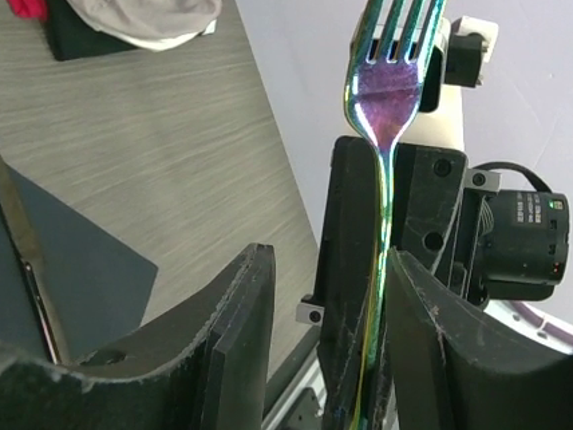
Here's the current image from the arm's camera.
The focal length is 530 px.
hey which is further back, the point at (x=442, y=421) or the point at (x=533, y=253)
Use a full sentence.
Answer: Comparing the point at (x=442, y=421) with the point at (x=533, y=253), the object at greater depth is the point at (x=533, y=253).
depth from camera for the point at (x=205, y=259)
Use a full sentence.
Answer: The point at (x=205, y=259) sits 60.0 centimeters from the camera.
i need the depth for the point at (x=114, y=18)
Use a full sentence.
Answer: The point at (x=114, y=18) appears at a camera distance of 46.6 centimeters.
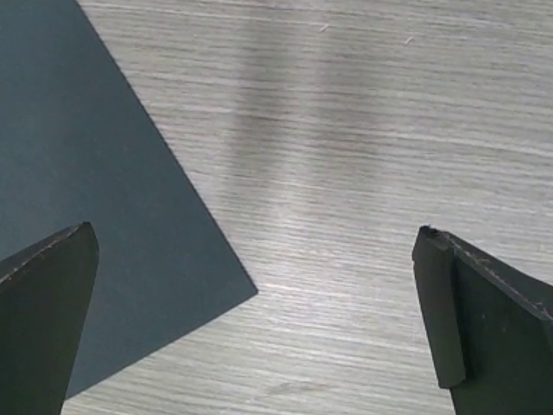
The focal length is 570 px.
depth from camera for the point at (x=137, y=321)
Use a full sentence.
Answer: The point at (x=137, y=321) sits 30.4 centimeters from the camera.
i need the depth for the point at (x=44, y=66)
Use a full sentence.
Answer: The point at (x=44, y=66) appears at a camera distance of 28.2 centimeters.
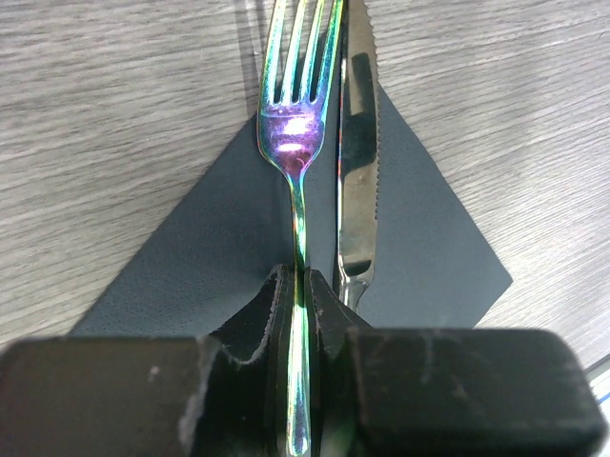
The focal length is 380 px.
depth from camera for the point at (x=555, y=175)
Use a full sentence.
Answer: The point at (x=555, y=175) sits 20.9 centimeters from the camera.
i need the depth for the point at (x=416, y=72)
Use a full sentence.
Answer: The point at (x=416, y=72) appears at a camera distance of 14.0 centimeters.
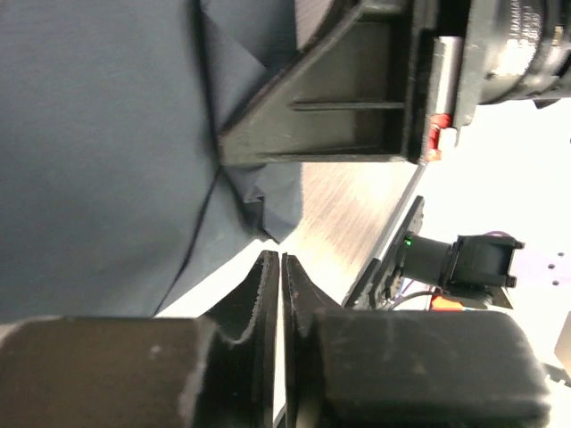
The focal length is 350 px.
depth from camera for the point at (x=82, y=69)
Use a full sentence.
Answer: The point at (x=82, y=69) sits 10.9 centimeters from the camera.
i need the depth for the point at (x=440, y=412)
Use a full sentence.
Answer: The point at (x=440, y=412) appears at a camera distance of 2.9 centimeters.
